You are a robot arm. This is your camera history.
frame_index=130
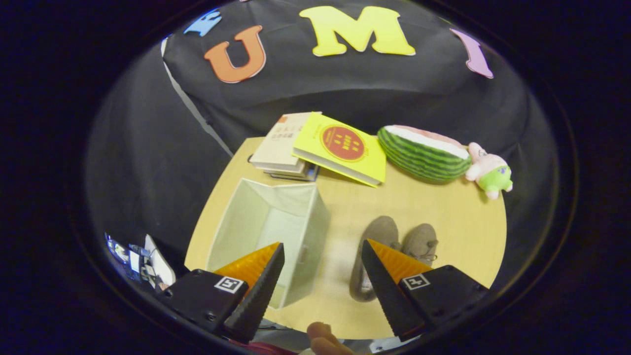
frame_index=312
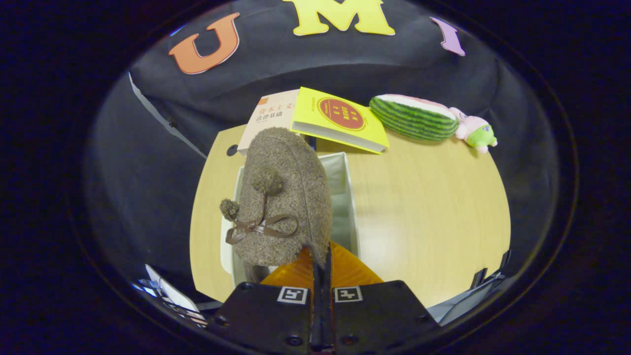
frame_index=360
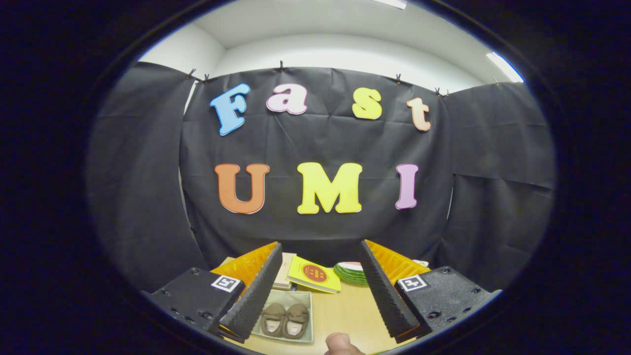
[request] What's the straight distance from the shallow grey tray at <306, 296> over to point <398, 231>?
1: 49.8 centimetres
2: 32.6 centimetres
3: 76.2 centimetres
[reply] 3
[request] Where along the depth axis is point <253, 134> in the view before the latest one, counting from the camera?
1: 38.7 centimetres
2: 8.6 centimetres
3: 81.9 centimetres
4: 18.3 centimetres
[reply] 1
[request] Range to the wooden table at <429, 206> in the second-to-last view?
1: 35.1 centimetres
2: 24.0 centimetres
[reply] 1
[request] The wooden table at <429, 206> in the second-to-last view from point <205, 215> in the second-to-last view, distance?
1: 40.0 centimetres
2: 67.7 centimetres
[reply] 2
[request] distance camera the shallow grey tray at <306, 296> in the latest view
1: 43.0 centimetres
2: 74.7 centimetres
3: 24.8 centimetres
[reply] 1
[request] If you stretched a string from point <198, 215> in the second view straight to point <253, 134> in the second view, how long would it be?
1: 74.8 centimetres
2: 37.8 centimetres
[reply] 2
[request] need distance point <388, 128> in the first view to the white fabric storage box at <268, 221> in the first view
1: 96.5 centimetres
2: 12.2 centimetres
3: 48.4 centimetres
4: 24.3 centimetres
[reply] 3
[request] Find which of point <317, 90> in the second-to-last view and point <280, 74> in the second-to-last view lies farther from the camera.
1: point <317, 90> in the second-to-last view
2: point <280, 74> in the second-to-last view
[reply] 1
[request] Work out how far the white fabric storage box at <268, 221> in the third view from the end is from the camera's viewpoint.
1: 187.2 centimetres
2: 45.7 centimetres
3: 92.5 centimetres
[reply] 2
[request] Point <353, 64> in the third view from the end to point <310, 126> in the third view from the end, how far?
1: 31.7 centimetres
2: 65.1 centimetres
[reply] 1
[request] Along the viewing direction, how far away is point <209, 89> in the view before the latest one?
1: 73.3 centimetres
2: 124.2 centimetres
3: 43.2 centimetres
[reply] 3
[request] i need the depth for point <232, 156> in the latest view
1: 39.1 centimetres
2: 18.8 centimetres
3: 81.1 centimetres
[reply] 3
